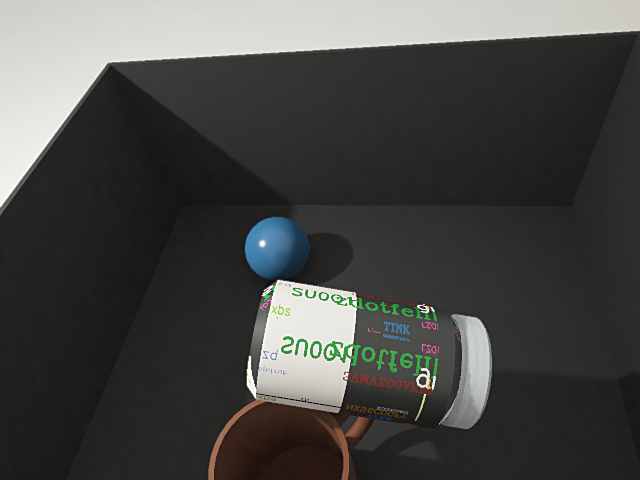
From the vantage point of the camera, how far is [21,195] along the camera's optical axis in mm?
306

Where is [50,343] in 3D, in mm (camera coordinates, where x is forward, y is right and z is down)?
(333, -188, 72)

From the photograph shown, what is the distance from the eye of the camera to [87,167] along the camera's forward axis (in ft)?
1.206

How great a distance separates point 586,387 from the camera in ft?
1.119

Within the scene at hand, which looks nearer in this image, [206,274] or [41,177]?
[41,177]

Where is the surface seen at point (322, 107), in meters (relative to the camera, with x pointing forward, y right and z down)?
(0.398, 0.002, -0.110)

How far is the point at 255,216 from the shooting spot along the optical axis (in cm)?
49.4

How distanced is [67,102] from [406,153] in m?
0.537

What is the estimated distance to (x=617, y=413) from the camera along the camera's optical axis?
1.074 feet

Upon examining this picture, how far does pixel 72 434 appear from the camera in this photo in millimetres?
356

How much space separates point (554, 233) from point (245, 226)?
0.292 m

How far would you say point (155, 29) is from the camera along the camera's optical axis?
0.812 m

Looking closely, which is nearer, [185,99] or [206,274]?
[185,99]

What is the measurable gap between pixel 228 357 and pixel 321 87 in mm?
233

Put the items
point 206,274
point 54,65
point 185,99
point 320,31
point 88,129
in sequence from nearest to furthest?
1. point 88,129
2. point 185,99
3. point 206,274
4. point 320,31
5. point 54,65

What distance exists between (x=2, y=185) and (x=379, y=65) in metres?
0.499

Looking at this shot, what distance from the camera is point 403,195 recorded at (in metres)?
0.465
